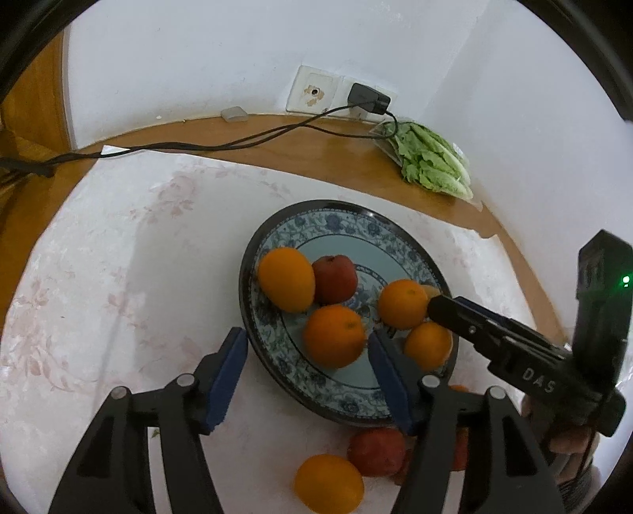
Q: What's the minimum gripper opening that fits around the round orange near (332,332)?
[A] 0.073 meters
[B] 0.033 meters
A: B
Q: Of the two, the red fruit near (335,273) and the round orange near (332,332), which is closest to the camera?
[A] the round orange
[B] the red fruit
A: A
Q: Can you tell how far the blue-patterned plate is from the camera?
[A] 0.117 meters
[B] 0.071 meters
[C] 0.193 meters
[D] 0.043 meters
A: C
